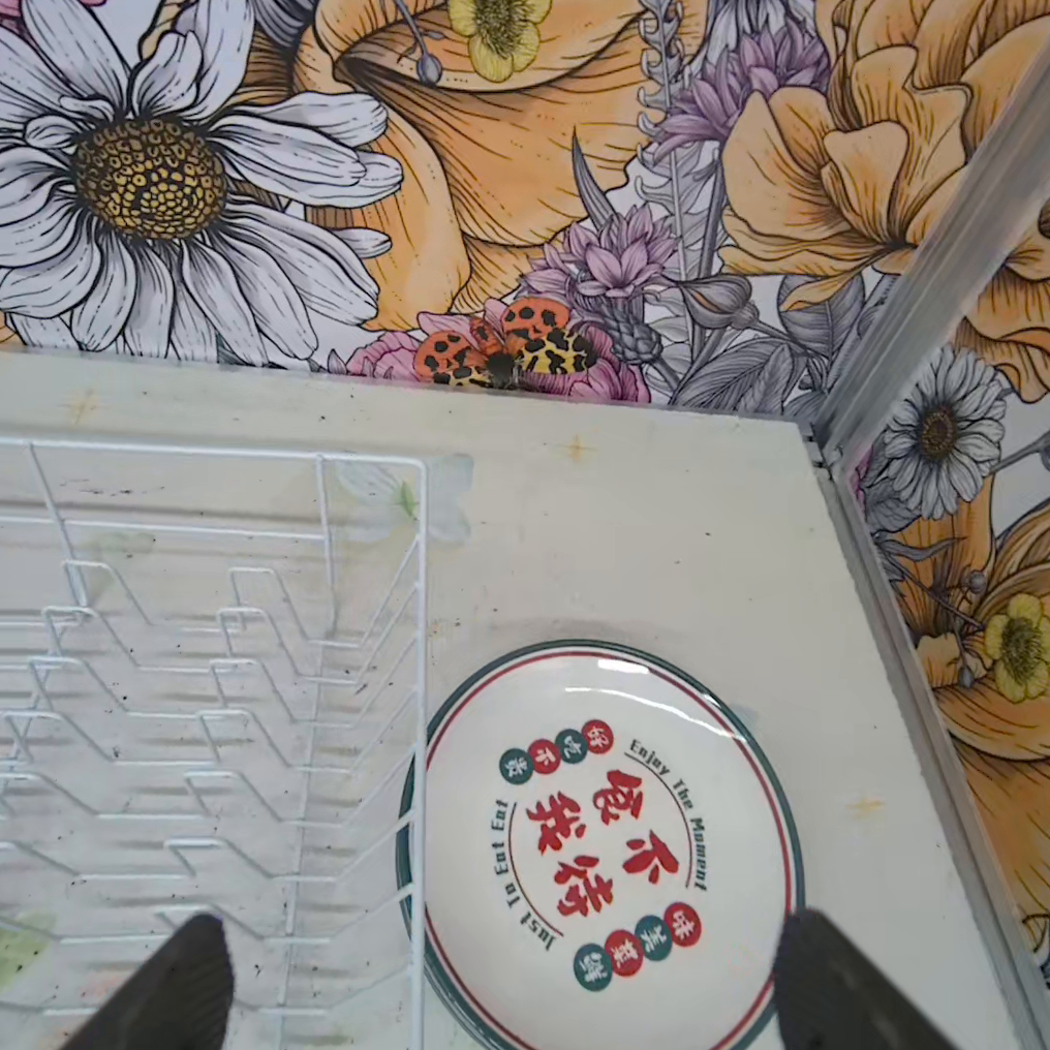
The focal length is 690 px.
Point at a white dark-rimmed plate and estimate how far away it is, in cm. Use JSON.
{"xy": [616, 885], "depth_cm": 34.3}
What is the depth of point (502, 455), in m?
0.542
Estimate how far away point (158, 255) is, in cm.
51.2
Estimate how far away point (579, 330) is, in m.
0.570
